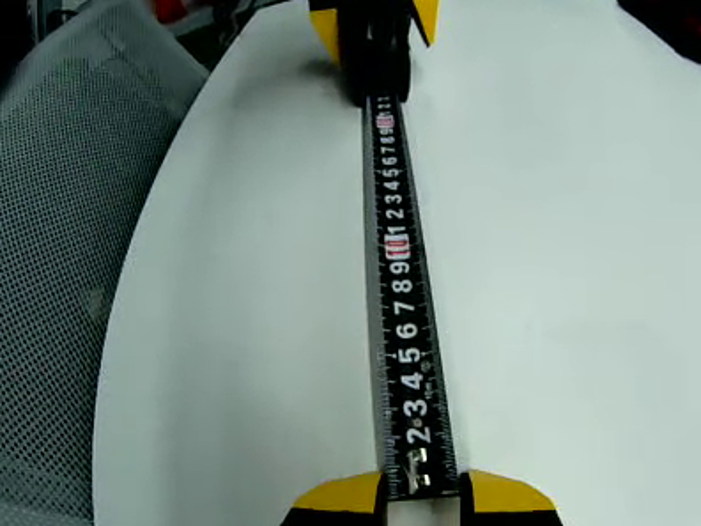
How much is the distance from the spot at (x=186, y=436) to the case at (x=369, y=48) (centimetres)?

Around 25.5 centimetres, point to point.

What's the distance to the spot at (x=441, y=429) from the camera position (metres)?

0.121 metres from the camera.

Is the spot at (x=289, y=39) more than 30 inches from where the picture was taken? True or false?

false

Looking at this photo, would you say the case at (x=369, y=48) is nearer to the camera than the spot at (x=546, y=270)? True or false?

false

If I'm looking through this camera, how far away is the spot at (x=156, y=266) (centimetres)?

About 20.2 centimetres.

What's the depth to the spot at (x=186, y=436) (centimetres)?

Close to 14.3 centimetres.

